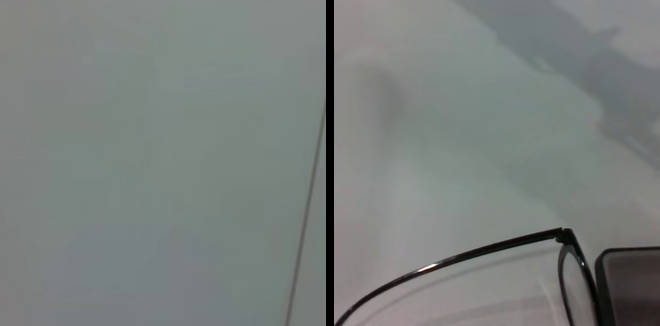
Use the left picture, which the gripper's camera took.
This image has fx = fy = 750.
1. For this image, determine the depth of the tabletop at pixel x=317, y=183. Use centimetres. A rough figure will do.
That's 60 cm.
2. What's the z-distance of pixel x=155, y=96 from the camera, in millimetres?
495 mm, roughly.
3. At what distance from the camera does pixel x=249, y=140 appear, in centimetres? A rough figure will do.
Depth: 55 cm.
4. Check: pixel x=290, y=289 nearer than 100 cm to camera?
yep
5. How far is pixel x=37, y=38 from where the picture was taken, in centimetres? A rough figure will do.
Maybe 44 cm.
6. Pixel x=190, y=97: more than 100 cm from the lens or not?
nope
